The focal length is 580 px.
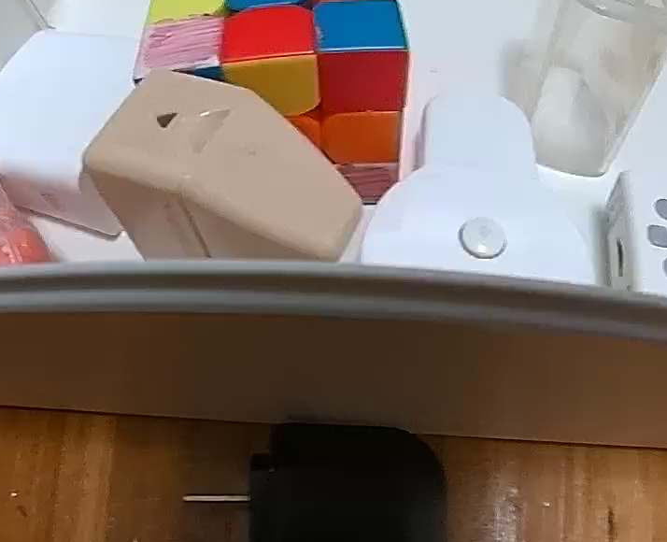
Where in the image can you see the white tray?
[205,304]

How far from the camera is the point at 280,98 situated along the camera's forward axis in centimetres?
11.4

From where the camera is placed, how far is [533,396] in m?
0.081

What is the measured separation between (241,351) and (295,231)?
0.028 m

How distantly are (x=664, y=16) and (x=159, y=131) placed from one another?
0.360 feet

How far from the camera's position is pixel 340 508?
95 mm

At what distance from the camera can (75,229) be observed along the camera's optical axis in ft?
0.499

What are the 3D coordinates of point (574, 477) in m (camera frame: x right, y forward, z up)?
(0.057, 0.120, -0.045)

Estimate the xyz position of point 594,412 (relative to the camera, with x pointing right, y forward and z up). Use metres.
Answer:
(0.044, 0.088, -0.022)

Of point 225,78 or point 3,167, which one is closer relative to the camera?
point 225,78

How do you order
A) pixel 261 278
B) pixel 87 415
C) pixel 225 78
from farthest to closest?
pixel 87 415
pixel 225 78
pixel 261 278

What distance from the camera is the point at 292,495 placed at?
96mm

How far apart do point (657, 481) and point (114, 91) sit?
16.6cm

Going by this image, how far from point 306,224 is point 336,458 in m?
0.043

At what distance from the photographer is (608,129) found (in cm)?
13.7

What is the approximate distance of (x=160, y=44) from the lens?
0.110 m

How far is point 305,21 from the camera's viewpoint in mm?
109

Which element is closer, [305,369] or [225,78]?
[305,369]
